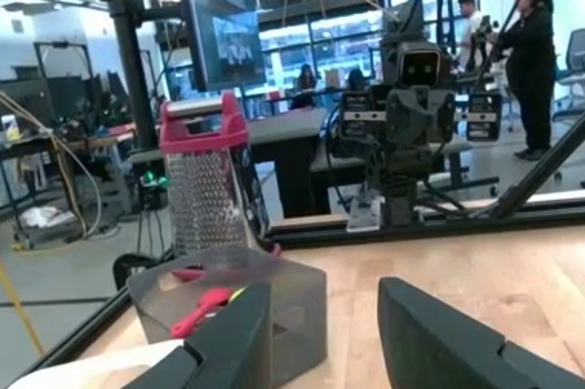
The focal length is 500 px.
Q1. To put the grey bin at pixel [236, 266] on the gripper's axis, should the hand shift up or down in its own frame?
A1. Down.

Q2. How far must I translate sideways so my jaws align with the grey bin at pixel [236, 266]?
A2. 53 mm left.

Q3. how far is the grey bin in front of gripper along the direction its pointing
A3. 398 mm.

